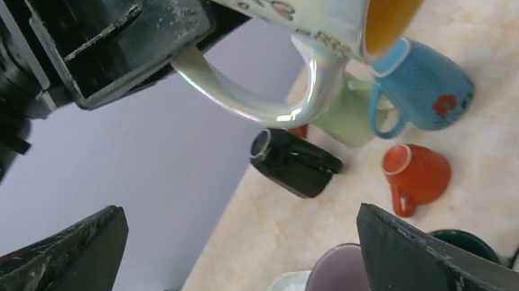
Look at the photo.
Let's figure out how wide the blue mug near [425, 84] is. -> 11.1 cm
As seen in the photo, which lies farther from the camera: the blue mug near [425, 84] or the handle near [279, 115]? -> The blue mug
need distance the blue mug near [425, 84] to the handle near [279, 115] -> 32.3 cm
